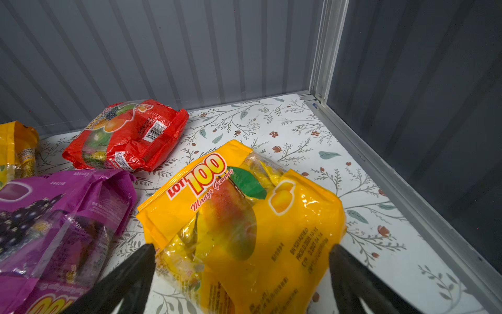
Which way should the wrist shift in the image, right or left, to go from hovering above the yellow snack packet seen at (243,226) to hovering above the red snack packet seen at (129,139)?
left
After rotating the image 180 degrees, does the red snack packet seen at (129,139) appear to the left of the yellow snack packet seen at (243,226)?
no
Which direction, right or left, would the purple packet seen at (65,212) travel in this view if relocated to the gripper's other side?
right
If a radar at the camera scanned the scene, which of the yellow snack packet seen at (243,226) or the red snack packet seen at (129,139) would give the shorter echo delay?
the yellow snack packet
